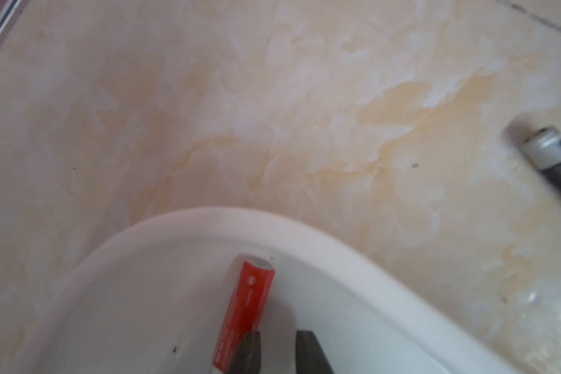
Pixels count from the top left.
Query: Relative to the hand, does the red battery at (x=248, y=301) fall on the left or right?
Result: Left
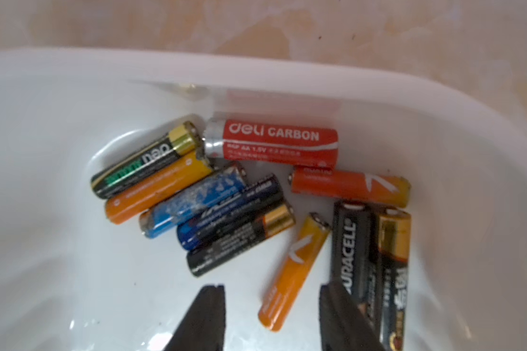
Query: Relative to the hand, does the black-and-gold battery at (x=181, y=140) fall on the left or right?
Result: Left
